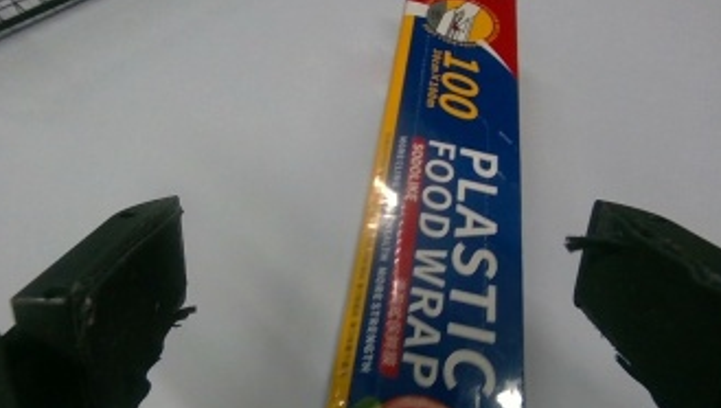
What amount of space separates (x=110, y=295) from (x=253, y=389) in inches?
5.04

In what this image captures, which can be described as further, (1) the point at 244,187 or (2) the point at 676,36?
(2) the point at 676,36

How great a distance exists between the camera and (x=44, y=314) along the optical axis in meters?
0.052

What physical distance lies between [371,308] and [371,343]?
0.010 metres

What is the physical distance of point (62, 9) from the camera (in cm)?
27.1

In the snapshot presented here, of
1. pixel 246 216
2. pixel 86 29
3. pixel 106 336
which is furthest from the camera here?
pixel 86 29

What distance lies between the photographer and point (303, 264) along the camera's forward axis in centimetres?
20.3

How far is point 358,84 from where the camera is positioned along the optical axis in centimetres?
26.4

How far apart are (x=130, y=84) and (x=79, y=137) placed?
1.59 inches

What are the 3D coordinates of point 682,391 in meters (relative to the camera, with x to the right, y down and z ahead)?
(0.048, 0.028, 0.074)

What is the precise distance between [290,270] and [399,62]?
3.88 inches

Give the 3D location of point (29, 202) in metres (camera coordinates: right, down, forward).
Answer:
(-0.149, 0.000, 0.204)

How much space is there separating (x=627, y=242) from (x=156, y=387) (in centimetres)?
16.0

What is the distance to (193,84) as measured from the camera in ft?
0.826

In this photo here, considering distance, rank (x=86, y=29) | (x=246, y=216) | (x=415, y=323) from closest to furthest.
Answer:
(x=415, y=323) < (x=246, y=216) < (x=86, y=29)

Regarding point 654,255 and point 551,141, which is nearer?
point 654,255

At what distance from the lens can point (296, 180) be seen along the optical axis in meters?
0.226

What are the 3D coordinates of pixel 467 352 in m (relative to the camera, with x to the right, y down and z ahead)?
(0.030, 0.041, 0.135)

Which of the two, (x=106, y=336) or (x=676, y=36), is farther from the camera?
(x=676, y=36)

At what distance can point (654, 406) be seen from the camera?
7.38 inches

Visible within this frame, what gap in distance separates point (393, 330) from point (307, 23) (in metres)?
0.215

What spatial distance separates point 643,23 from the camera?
1.052ft

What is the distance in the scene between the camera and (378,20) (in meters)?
0.296
